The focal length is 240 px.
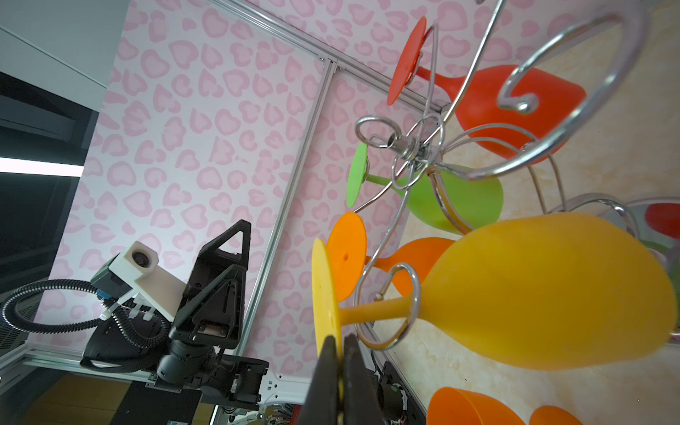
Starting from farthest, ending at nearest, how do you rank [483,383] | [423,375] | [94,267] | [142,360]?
[94,267]
[423,375]
[483,383]
[142,360]

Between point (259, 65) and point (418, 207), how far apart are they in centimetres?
68.7

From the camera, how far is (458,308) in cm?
11.2

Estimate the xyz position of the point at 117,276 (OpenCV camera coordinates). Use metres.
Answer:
(-0.228, 0.060, 0.245)

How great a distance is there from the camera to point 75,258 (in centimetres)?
66.0

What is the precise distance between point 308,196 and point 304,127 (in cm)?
20.8

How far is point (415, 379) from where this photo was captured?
1.787 feet

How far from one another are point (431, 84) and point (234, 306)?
27.4cm

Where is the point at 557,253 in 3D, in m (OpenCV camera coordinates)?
(0.100, 0.017, 0.108)

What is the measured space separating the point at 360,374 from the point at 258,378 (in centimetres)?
58.3

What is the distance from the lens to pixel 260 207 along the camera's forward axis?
76.3 centimetres

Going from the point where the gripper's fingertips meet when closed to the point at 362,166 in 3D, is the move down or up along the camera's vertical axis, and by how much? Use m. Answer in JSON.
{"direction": "up", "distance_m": 0.100}

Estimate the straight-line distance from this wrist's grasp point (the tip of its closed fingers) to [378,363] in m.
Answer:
0.711

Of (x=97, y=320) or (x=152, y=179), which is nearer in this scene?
(x=97, y=320)

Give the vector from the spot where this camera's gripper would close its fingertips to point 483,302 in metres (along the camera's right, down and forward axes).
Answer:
(0.067, -0.013, 0.014)

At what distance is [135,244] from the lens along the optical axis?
25.4 cm

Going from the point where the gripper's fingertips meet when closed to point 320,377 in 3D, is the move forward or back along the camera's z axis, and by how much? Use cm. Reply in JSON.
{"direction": "back", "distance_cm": 2.3}

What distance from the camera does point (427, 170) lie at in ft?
0.568

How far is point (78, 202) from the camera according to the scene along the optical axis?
0.656 meters

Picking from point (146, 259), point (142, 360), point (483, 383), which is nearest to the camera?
point (146, 259)

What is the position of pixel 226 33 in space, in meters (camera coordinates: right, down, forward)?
(-0.327, -0.494, 0.694)

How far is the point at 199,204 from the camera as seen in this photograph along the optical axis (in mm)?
725

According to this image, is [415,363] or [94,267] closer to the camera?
[415,363]

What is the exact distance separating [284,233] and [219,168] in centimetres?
27.2

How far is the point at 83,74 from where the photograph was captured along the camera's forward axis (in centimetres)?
176.3

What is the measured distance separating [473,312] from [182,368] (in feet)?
1.148

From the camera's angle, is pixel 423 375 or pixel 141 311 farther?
pixel 423 375
